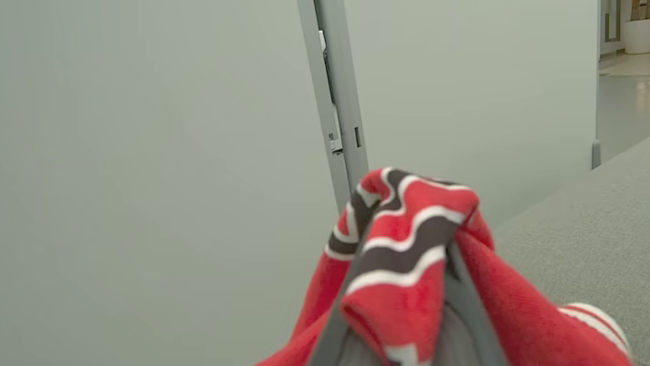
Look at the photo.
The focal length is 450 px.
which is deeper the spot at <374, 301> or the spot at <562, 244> The spot at <562, 244>
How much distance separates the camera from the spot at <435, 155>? 89.5 cm
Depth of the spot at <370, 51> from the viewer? 76.5 cm
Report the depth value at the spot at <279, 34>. 66.8 cm
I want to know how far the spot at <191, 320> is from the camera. 64.8 cm
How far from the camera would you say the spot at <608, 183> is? 66.4 cm
